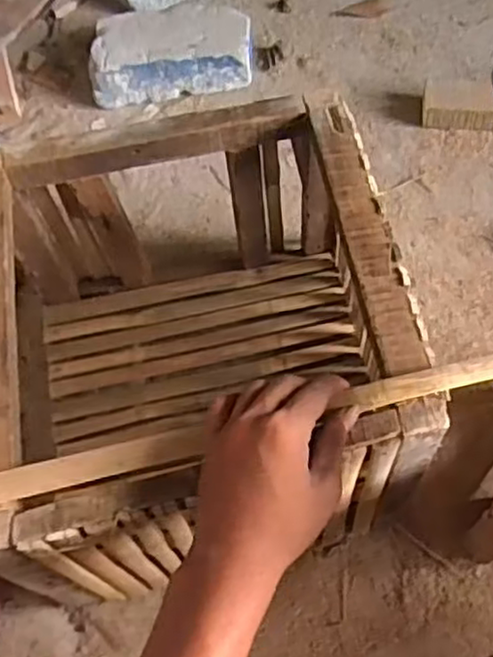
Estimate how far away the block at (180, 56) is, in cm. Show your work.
Opposite edges: (88, 65), (251, 42)
Actual span ≈ 21.9 cm
Span in the image = √((251 - 88)² + (65 - 42)²) = 165 px
Focal length ≈ 710 px
Distance from the camera = focal length · actual span / span in the image = 710 · 21.9 / 165 = 94.2 cm
